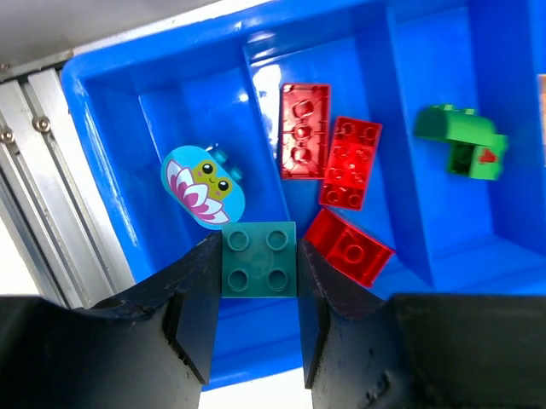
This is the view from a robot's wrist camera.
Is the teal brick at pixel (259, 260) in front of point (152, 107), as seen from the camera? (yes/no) yes
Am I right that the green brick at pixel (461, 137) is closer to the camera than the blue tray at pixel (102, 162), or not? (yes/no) no
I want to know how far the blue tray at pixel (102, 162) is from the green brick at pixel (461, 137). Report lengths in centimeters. That's roughly 21.0cm.
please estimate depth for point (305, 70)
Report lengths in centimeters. I'd estimate 23.8cm.
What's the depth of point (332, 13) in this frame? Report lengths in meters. Somewhere near 0.163m.
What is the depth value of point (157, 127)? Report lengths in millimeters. Around 242mm.
